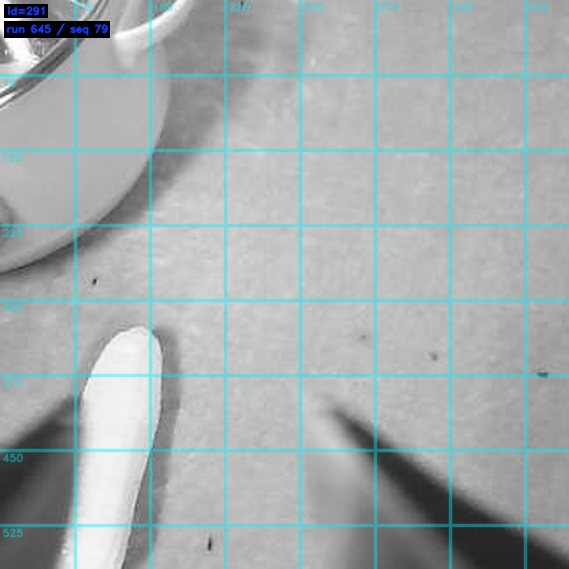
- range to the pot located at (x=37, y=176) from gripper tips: 288 millimeters
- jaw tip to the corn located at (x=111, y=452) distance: 254 millimeters
